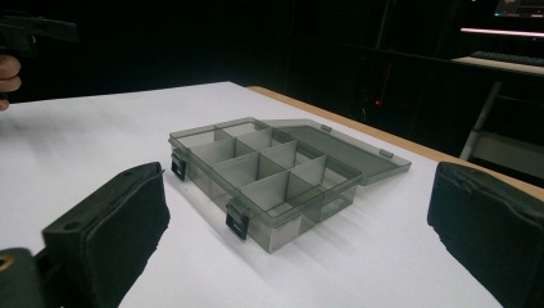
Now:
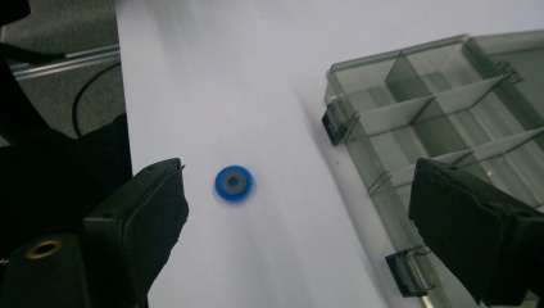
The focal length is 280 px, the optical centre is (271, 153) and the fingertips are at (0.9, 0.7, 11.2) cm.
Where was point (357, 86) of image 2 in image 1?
[194, 144]
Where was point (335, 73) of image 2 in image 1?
[174, 137]
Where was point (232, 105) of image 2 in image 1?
[99, 174]
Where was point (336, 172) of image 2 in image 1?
[187, 195]
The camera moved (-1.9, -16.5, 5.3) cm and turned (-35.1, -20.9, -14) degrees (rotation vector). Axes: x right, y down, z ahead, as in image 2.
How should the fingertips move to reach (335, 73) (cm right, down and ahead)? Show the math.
Same point in image 1: (174, 137)
Lens distortion: small
Corrected for the turn = (174, 137) rotated by (35.1, 20.9, 14) degrees = (304, -79)
Disparity in y = -79 - 73 = -152 px
Pixels from centre = -79 - 153 = -232 px
Depth = (focal length * move down - pixels from centre * move ahead) / disparity = (280 * (-16.5) - (-232) * 5.3) / (-152) = (-4620 - (-1229.6)) / (-152) = -3390.4 / (-152) = 22.3 cm
Right of the camera = (x - centre x) * depth / focal length = (335 - 271) * 22.3 / 280 = 5.1 cm
Down from the camera = (y - centre y) * depth / focal length = (73 - 153) * 22.3 / 280 = -6.4 cm
Offset = (right, down, depth) - fingertips = (5.1, -6.4, 22.3) - (0.9, 0.7, 11.2) = (4.2, -7.1, 11.1) cm
Is that point where the fingertips would close? no
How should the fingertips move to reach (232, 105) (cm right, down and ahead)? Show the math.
Same point in image 1: (99, 174)
Lens distortion: small
Corrected for the turn = (99, 174) rotated by (35.1, 20.9, 14) degrees = (223, -38)
Disparity in y = -38 - 105 = -143 px
Pixels from centre = -38 - 153 = -191 px
Depth = (focal length * move down - pixels from centre * move ahead) / disparity = (280 * (-16.5) - (-191) * 5.3) / (-143) = (-4620 - (-1012.3)) / (-143) = -3607.7 / (-143) = 25.2 cm
Right of the camera = (x - centre x) * depth / focal length = (232 - 271) * 25.2 / 280 = -3.5 cm
Down from the camera = (y - centre y) * depth / focal length = (105 - 153) * 25.2 / 280 = -4.3 cm
Offset = (right, down, depth) - fingertips = (-3.5, -4.3, 25.2) - (0.9, 0.7, 11.2) = (-4.4, -5.0, 14.0) cm
Is that point where the fingertips would close? no
